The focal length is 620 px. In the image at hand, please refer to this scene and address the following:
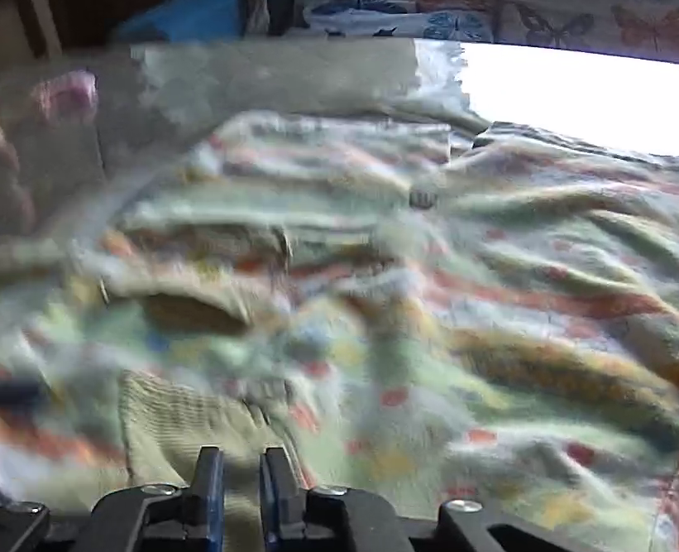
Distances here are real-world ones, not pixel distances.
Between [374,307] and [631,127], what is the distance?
10.72 inches

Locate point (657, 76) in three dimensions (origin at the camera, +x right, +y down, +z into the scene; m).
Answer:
(0.297, -0.182, 0.490)

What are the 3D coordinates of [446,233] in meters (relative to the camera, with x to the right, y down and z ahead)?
(0.054, -0.021, 0.306)

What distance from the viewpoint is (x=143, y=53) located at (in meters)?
0.69

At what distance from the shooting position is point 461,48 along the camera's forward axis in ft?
1.85

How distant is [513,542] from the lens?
0.09 m

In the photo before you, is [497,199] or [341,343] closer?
[341,343]

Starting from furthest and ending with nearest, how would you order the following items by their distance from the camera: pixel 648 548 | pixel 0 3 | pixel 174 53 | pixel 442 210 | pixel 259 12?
pixel 0 3
pixel 259 12
pixel 174 53
pixel 442 210
pixel 648 548

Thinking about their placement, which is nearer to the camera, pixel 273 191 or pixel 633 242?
pixel 633 242

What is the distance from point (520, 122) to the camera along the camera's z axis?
1.355ft

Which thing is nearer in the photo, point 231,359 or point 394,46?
point 231,359

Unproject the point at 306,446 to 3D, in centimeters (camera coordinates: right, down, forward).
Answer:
(-1.0, 5.5, 19.4)

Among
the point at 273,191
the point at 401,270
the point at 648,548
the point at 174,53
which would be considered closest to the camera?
the point at 648,548

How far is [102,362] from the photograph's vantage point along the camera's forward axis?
240mm

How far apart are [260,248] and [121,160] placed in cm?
18.4

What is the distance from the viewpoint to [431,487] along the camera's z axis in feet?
0.59

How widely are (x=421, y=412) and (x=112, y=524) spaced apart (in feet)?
0.45

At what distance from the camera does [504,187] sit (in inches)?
13.25

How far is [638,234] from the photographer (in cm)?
28.2

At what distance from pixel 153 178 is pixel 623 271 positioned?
11.65 inches

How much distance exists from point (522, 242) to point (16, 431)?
9.64 inches

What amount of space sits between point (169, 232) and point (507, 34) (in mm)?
1580

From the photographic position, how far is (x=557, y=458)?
0.604 feet
